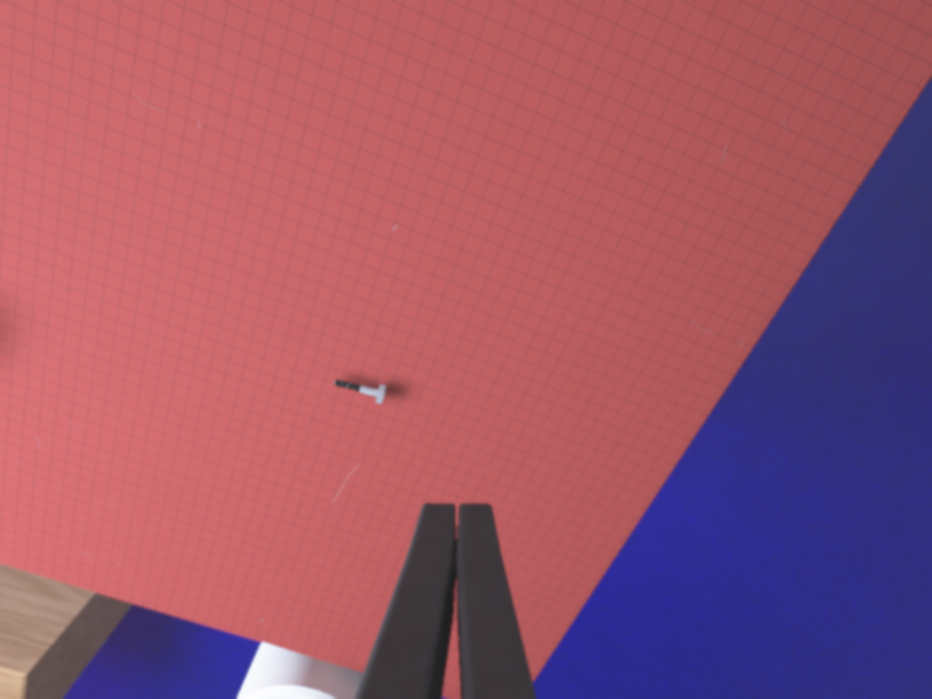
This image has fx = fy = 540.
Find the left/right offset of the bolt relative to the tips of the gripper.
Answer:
Left 0.051 m.
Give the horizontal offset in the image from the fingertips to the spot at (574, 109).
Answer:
Right 0.044 m.
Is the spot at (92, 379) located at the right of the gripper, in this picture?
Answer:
No.
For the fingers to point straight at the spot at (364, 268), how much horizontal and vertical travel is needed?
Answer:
Left 0.048 m, up 0.043 m.
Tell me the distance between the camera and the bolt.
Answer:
0.266 m.
